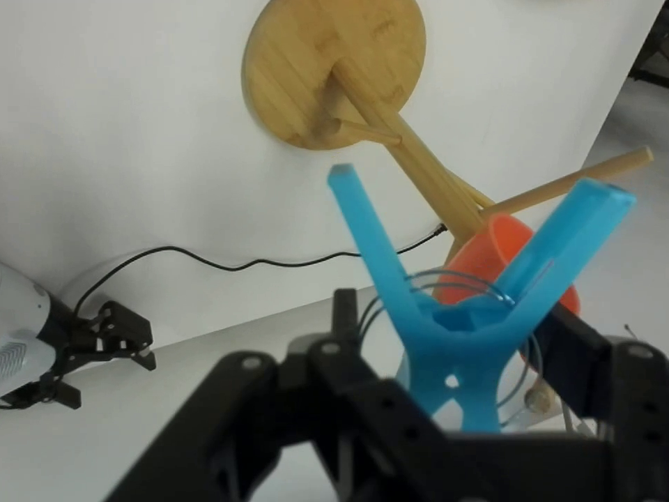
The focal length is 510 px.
Input: Find the depth of the spot at (308, 305). Give it in inches. Answer in JSON.
Output: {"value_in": 27.0}
Input: How far apart are the peg at (457, 355) and the spot at (113, 384) in real space, point to point in inches? Answer in JSON.
Output: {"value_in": 22.0}
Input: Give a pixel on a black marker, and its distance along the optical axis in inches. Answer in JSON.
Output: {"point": null, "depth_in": null}
Input: How far does the camera sit from the spot at (287, 198) in inches? Answer in JSON.
Output: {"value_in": 20.7}
